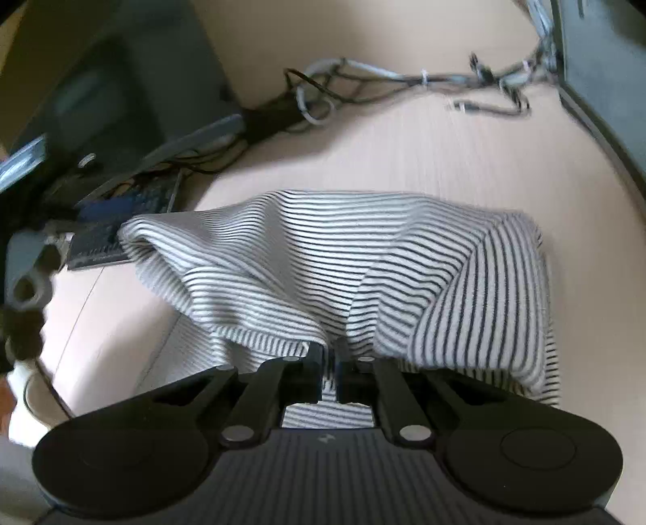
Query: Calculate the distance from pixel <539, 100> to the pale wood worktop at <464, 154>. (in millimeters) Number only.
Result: 160
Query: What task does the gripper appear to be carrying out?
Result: Handling or folding striped fabric
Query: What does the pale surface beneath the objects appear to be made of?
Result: It appears to be made of light-coloured wood or a wood-effect laminate.
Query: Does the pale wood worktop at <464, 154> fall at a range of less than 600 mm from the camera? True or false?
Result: True
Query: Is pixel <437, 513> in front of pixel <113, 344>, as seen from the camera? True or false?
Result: True
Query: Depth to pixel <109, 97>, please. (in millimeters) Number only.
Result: 254
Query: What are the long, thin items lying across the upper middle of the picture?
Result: A bundle of cables
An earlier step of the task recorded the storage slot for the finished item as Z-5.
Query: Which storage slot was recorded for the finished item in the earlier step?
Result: Slot Z-5
